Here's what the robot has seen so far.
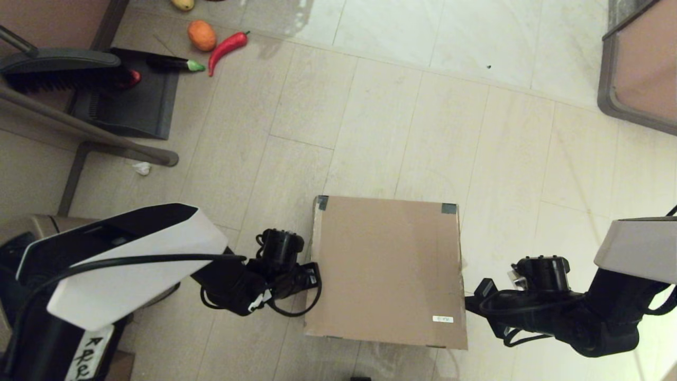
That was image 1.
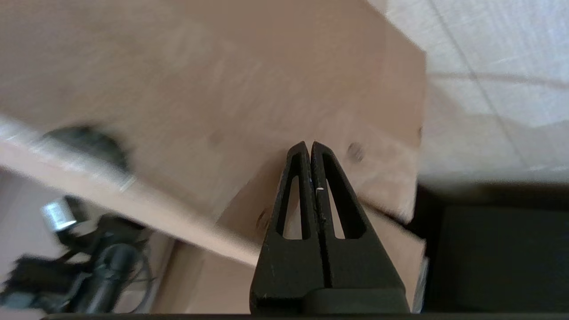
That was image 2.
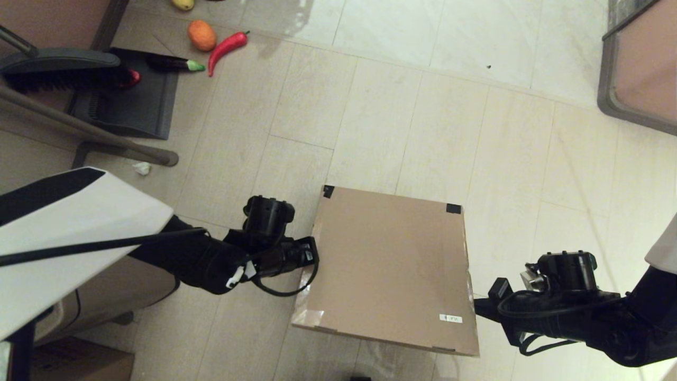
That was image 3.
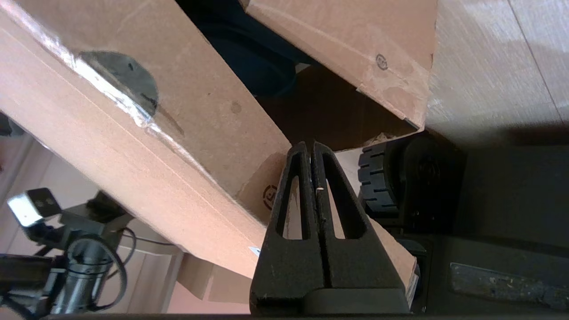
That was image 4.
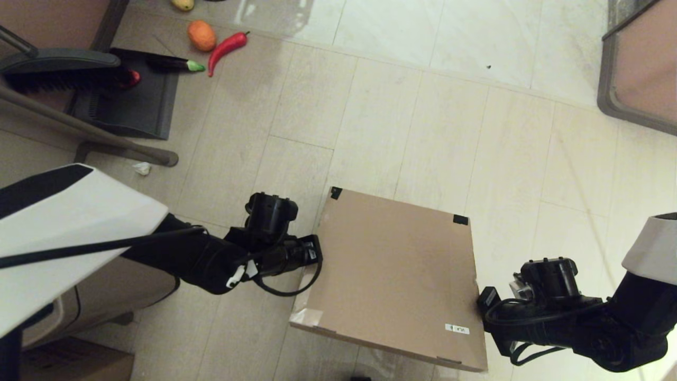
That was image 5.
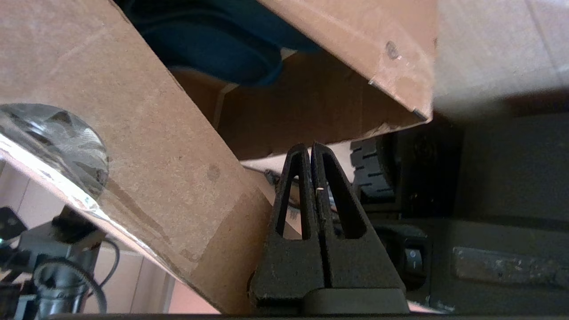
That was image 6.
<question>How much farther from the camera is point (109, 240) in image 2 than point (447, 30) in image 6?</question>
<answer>7.7 centimeters</answer>
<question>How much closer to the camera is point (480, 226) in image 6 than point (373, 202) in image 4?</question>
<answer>14.6 centimeters</answer>
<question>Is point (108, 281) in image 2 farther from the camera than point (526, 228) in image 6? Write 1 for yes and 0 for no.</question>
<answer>1</answer>
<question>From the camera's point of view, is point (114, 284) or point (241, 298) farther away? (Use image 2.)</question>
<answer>point (241, 298)</answer>
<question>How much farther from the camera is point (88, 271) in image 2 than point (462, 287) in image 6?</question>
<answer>11.2 centimeters</answer>
